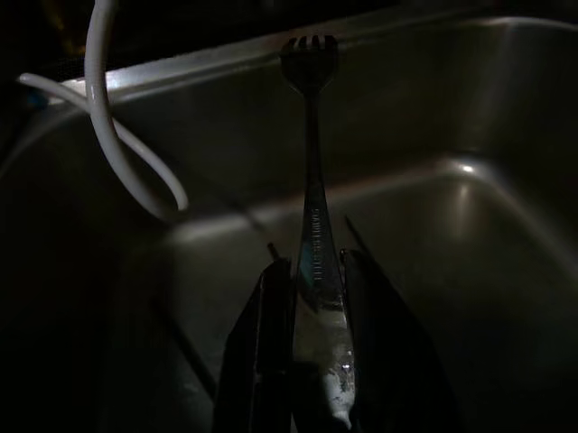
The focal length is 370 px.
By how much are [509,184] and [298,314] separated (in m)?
0.394

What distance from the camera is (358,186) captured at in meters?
0.418

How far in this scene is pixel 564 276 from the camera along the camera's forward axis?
0.353 metres

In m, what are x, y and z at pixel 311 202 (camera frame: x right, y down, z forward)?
(0.007, -0.002, 0.120)

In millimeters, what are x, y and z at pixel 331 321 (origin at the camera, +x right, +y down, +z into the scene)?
(10, 27, 87)

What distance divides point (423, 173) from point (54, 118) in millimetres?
370

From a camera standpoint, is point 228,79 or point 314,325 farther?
point 228,79

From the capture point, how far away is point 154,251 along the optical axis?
1.301 feet

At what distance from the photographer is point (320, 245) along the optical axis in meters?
0.107

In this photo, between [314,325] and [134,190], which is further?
[134,190]

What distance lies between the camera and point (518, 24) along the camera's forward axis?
0.292m

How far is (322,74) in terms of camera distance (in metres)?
0.198

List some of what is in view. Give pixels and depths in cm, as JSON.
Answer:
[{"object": "fork", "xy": [312, 211], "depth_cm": 11.7}]

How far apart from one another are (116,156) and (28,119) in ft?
0.442

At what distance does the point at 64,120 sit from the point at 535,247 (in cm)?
45.2

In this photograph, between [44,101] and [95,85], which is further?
[44,101]

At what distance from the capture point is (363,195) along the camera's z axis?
1.380ft

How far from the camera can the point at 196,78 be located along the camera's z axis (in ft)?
0.905
